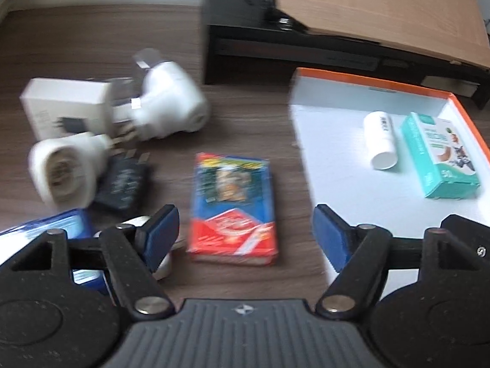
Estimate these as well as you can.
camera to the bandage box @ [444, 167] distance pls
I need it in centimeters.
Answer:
~27.7 cm
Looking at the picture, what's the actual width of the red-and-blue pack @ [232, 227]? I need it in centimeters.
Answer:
~6.0 cm
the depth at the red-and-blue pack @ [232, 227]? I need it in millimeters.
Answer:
~218 mm
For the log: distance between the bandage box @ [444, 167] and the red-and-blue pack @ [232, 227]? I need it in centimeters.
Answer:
~22.2 cm
